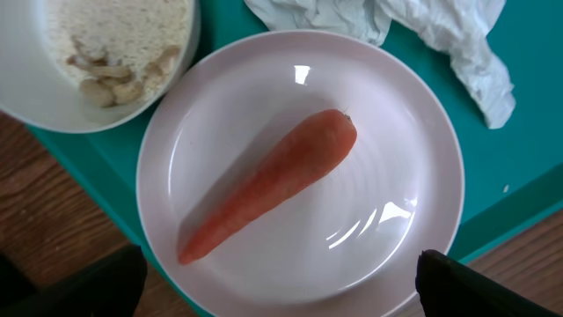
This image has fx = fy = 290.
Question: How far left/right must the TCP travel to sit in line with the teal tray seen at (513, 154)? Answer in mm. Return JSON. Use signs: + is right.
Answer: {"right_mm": 144}

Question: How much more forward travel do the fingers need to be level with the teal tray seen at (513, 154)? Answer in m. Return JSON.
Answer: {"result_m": 0.088}

